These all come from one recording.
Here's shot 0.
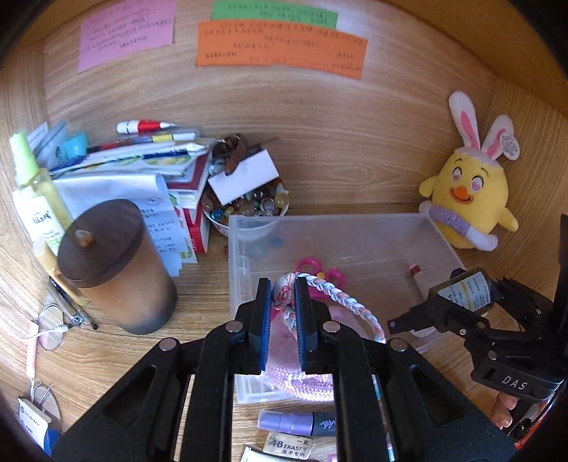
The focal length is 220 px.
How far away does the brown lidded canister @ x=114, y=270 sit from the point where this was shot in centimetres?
Close to 11.3cm.
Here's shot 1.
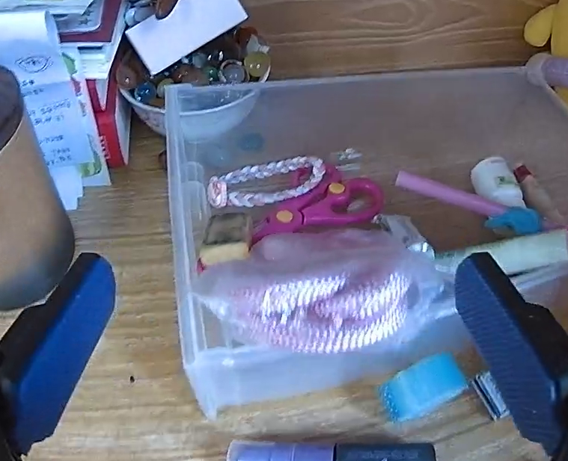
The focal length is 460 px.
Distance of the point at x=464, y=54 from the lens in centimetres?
Approximately 40.8cm.
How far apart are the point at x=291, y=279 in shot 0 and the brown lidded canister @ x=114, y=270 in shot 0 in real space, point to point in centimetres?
Around 12.1cm.
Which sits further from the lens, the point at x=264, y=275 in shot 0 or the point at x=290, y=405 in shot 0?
The point at x=264, y=275 in shot 0 is the farther one.
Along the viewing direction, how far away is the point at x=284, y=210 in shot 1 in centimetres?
Estimated at 26.3cm.
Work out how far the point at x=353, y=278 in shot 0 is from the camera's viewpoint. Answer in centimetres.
26.0cm or so.
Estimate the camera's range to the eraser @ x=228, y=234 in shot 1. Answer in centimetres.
Its depth is about 23.4cm.
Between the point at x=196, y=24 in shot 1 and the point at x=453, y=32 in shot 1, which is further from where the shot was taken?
Probably the point at x=453, y=32 in shot 1.
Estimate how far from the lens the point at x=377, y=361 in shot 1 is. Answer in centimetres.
The point at x=377, y=361 in shot 1 sits about 20.2cm away.
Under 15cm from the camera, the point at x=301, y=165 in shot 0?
Nope
